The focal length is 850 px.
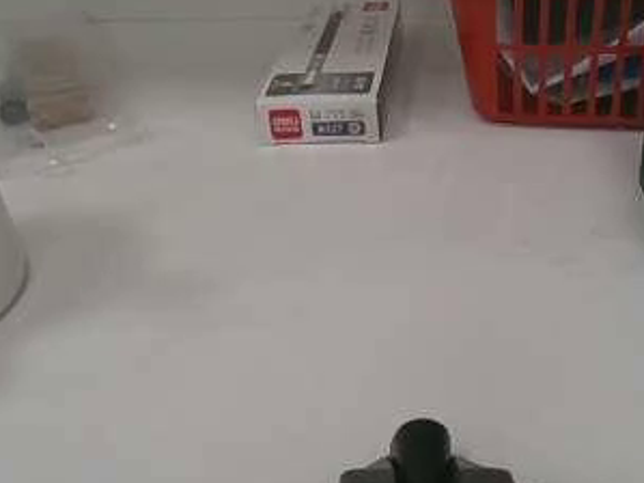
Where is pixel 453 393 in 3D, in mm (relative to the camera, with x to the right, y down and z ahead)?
(40, 46, 252)

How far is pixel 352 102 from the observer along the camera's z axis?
1.282 feet

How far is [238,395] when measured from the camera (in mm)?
262

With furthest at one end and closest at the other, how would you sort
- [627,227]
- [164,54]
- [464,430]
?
[164,54] > [627,227] > [464,430]

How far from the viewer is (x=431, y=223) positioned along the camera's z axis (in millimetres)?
334

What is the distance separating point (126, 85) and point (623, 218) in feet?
0.965

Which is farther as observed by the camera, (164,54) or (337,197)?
(164,54)

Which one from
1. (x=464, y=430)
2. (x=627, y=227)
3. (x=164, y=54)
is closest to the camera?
(x=464, y=430)

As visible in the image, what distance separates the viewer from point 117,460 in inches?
9.63

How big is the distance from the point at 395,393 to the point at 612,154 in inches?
6.94

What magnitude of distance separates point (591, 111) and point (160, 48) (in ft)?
0.923

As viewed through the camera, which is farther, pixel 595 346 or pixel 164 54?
pixel 164 54

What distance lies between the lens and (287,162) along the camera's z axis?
0.391m

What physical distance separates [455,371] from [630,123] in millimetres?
182

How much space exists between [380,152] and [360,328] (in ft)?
0.423

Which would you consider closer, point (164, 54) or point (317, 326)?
point (317, 326)

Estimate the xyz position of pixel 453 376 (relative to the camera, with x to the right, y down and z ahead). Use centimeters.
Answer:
(4.1, 4.2, 25.9)

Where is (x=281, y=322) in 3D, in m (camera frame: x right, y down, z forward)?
(-0.014, 0.028, 0.291)

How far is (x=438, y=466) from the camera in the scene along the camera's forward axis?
0.656ft

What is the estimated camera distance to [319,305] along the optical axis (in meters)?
0.297

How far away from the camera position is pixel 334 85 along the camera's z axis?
0.403 meters

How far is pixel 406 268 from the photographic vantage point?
0.310 m

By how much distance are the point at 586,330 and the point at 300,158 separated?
0.171 m
